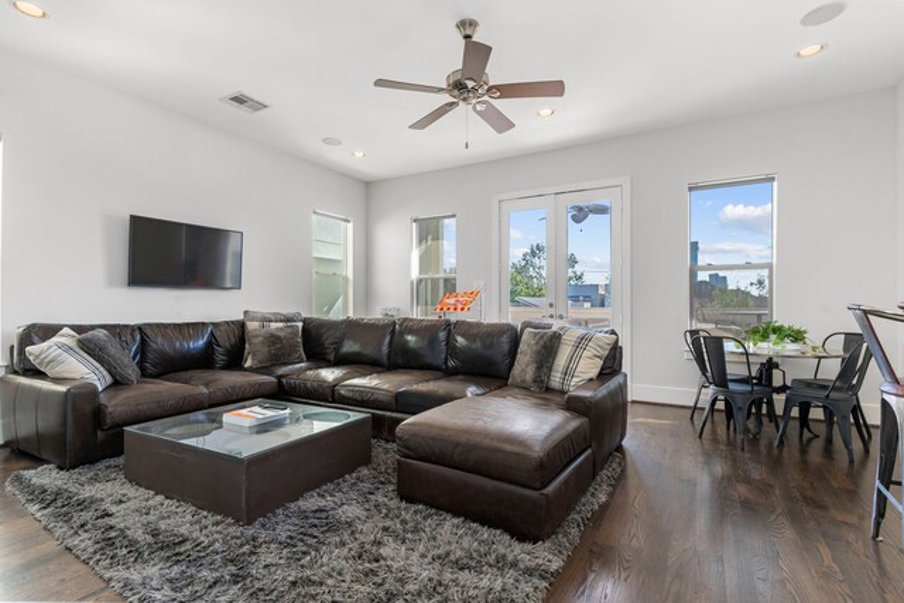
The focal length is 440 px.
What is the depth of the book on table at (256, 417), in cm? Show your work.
Endpoints: (222, 422), (290, 409)
Physical size ≈ 40.3 cm
Size in pixels = √((290 - 222)² + (422 - 409)²) = 69 px
Depth = focal length · physical size / size in pixels = 440 · 40.3 / 69 = 257.0 cm
